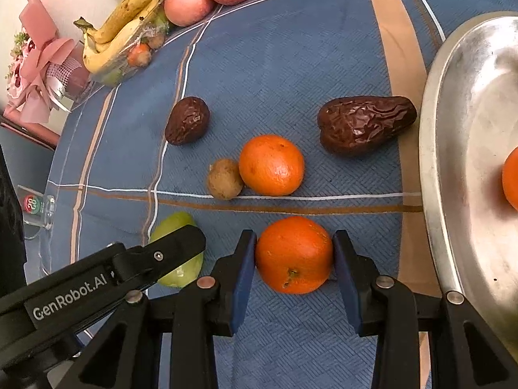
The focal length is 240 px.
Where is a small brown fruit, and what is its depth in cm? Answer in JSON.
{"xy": [224, 178], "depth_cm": 14.3}
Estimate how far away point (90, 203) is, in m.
0.245
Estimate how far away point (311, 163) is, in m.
0.144
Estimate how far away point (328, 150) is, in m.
0.127
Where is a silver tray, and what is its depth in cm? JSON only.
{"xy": [443, 124], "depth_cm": 9.8}
